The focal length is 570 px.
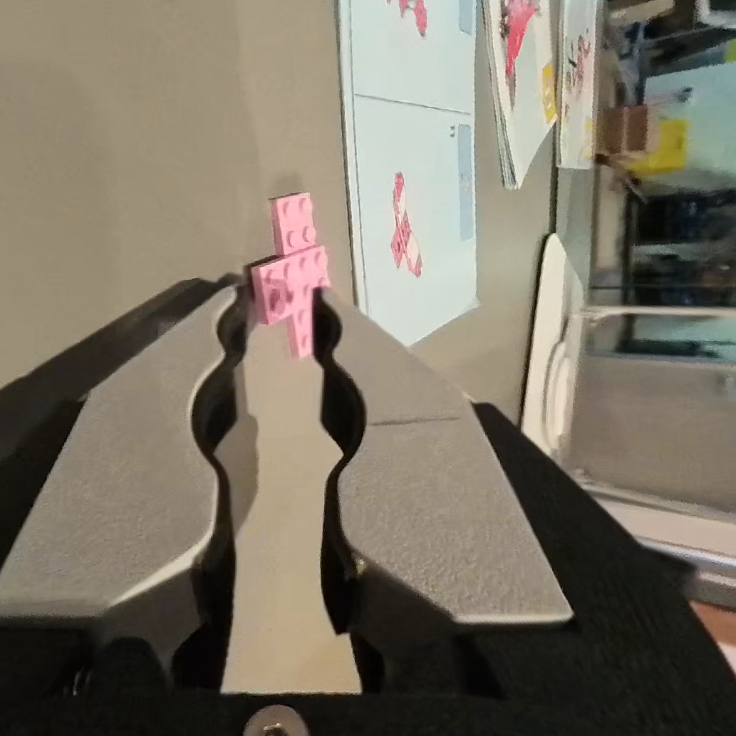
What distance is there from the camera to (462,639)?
6.6 centimetres

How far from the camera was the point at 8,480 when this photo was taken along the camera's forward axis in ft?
0.25

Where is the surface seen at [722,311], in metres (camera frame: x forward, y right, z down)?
(5.243, 2.847, -0.489)

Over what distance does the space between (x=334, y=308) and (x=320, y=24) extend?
4.23 inches

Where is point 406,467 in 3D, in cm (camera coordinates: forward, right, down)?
(8.6, 0.5, 1.4)

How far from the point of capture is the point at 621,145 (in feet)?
9.32

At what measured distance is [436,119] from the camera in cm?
25.2

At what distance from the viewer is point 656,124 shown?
3001mm

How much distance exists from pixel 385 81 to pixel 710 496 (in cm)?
437.7

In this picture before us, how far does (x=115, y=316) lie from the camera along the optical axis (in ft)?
0.38

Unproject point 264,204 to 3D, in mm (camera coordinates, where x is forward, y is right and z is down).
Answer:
(158, -30, -47)

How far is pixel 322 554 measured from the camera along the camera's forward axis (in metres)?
0.20

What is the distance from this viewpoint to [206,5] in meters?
0.13

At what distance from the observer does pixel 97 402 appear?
90 mm
